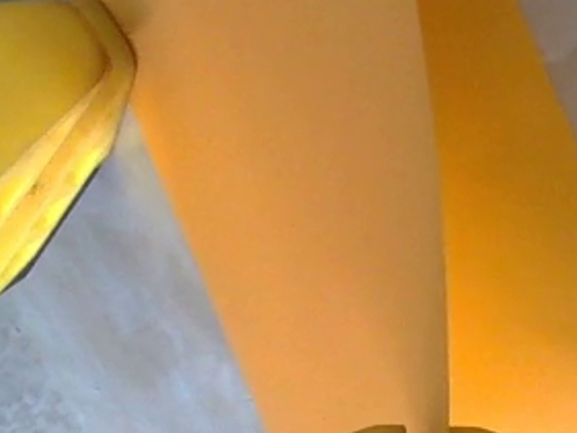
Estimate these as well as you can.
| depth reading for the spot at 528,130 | 0.09 m |
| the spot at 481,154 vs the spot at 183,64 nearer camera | the spot at 481,154 |
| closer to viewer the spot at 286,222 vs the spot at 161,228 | the spot at 286,222 |
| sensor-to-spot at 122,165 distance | 0.18 m |
